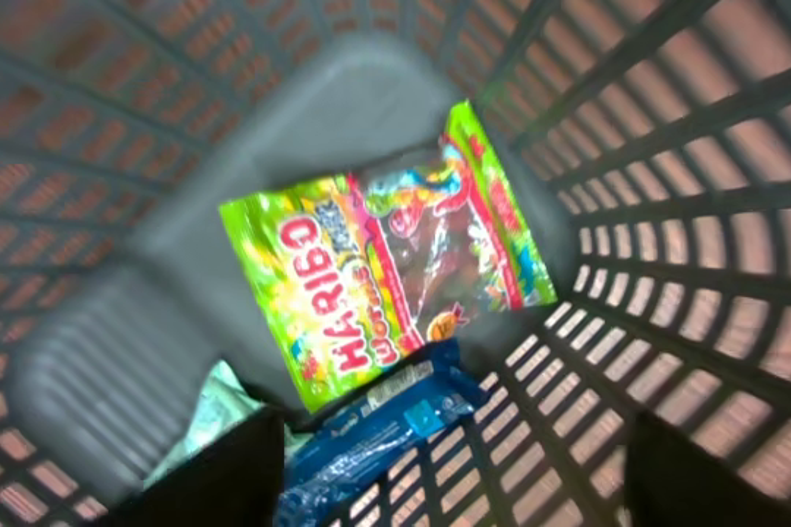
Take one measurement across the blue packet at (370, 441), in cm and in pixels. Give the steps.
Actual size ≈ 5.3 cm
Edge pixels: (340, 401), (388, 466)
Size in pixels = √((388 - 340)² + (466 - 401)²) = 81 px
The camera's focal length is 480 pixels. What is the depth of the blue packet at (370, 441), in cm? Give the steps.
Depth = focal length · actual size / size in pixels = 480 · 5.3 / 81 = 31.4 cm
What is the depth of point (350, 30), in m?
0.297
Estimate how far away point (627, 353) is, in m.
0.224
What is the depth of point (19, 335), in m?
0.299
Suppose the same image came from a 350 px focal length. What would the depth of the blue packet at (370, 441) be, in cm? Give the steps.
Depth = focal length · actual size / size in pixels = 350 · 5.3 / 81 = 22.9 cm
